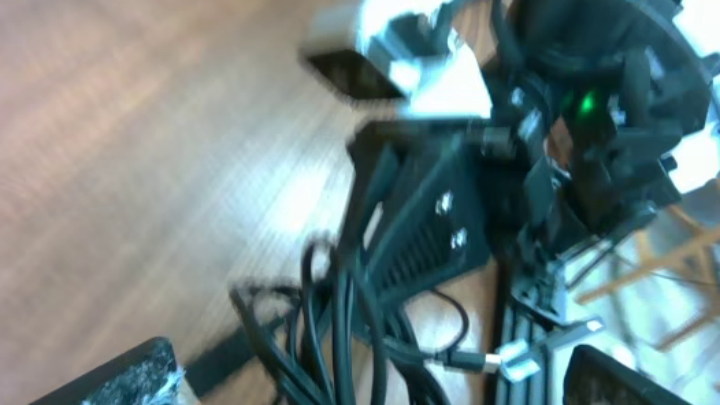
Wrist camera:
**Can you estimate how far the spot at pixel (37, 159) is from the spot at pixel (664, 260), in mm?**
It comes to 1814 mm.

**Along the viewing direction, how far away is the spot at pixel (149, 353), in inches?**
Close to 3.4 in.

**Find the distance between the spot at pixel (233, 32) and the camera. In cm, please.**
Close to 44.2 cm.

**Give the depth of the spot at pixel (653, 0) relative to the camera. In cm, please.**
It's roughly 20.1 cm from the lens.

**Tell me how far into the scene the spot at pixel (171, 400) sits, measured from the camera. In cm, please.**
About 9.5 cm.

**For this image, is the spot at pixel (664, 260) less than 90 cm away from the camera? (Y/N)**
N

